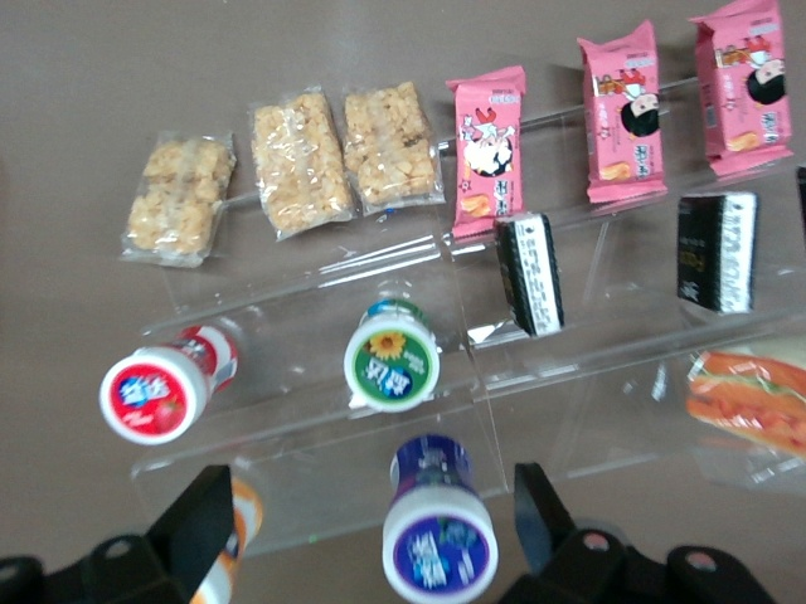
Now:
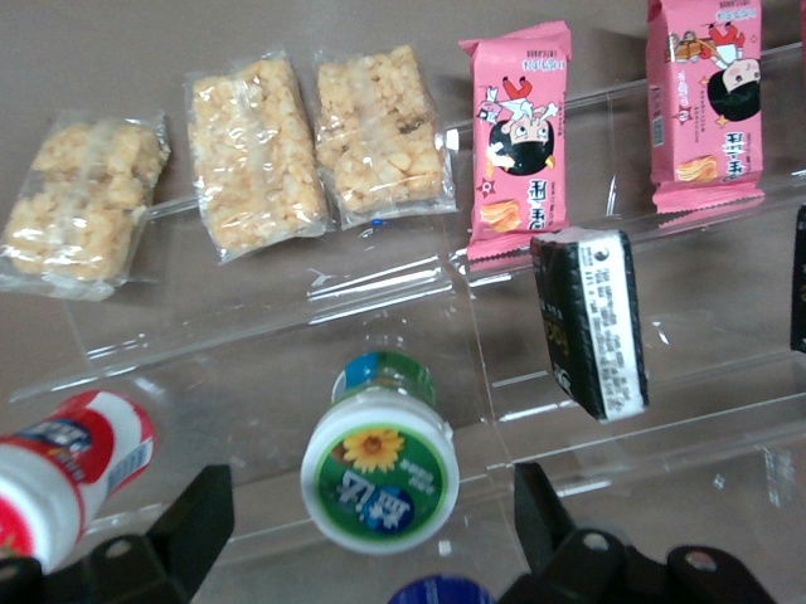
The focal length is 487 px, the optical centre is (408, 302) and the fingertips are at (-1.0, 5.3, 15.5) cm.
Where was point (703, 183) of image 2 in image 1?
[621, 180]
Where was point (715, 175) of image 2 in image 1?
[629, 175]
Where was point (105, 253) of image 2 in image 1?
[198, 234]
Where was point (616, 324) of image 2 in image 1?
[540, 273]
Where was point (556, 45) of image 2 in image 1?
[513, 85]
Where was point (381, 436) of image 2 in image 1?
[392, 337]
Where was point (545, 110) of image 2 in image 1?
[506, 130]
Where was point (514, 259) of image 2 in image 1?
[485, 236]
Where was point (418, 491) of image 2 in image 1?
[414, 371]
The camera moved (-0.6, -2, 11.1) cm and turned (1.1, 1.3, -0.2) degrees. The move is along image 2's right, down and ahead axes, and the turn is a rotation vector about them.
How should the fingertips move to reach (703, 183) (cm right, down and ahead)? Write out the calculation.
Match in image 1: (621, 180)
Lens distortion: small
Corrected for the turn = (621, 180) rotated by (-1.1, -1.3, 0.2) degrees = (607, 192)
Disparity in x = 607 - 703 = -96 px
Pixels from centre = 607 - 408 = 199 px
Depth = (focal length · move right - pixels from centre · move ahead) / disparity = (487 · (-0.6) - 199 · 11.1) / (-96) = (-292.2 - 2208.9) / (-96) = -2501.1 / (-96) = 26.1 cm
Right of the camera ≈ 16.0 cm
Down from the camera ≈ -6.5 cm
From the fingertips = (right, down, depth) - fingertips = (16.0, -6.5, 26.1) - (-1.0, 5.3, 15.5) = (17.0, -11.8, 10.6) cm
Between the fingers? no
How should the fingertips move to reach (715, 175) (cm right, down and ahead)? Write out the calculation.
Match in image 1: (629, 175)
Lens distortion: small
Corrected for the turn = (629, 175) rotated by (-1.1, -1.3, 0.2) degrees = (615, 187)
Disparity in x = 615 - 715 = -100 px
Pixels from centre = 615 - 408 = 207 px
Depth = (focal length · move right - pixels from centre · move ahead) / disparity = (487 · (-0.6) - 207 · 11.1) / (-100) = (-292.2 - 2297.7) / (-100) = -2589.9 / (-100) = 25.9 cm
Right of the camera ≈ 16.6 cm
Down from the camera ≈ -6.9 cm
From the fingertips = (right, down, depth) - fingertips = (16.6, -6.9, 25.9) - (-1.0, 5.3, 15.5) = (17.6, -12.2, 10.4) cm
Between the fingers? no
